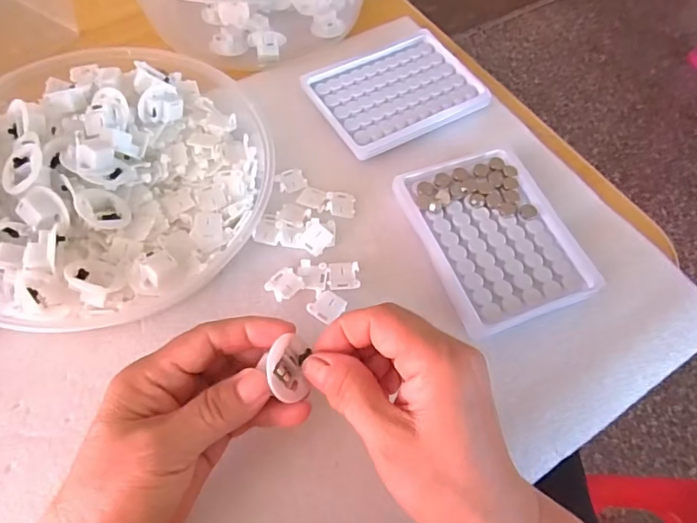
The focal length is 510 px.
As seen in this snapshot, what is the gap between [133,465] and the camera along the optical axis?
8.44 inches

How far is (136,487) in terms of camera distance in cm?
21.1

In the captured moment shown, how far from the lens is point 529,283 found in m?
0.332

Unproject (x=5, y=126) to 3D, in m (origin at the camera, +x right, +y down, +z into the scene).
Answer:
(-0.237, -0.093, 0.349)

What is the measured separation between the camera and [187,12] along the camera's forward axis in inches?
18.66

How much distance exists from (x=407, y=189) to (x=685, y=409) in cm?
101.9

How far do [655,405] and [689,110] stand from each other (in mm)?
986

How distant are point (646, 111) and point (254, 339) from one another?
163.3 cm

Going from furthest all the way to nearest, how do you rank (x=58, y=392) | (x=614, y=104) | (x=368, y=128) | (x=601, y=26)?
(x=601, y=26) > (x=614, y=104) > (x=368, y=128) > (x=58, y=392)

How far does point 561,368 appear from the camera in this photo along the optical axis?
0.320 metres

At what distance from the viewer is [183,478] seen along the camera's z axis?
227 millimetres

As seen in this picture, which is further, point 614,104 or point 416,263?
point 614,104

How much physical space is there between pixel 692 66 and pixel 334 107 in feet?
5.608

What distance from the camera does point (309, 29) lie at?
1.539 feet

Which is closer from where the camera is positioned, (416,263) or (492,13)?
(416,263)

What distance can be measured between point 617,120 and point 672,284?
1304mm

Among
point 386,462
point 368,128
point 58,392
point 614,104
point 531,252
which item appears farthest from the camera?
point 614,104

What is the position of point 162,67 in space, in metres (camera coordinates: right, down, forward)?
(-0.143, -0.149, 0.388)

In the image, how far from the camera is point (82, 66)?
1.275 feet

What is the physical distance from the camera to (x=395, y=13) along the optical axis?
494 millimetres

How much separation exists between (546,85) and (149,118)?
1.425 meters

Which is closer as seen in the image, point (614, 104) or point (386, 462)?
point (386, 462)

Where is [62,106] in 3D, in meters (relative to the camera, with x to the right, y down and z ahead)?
(-0.200, -0.108, 0.355)
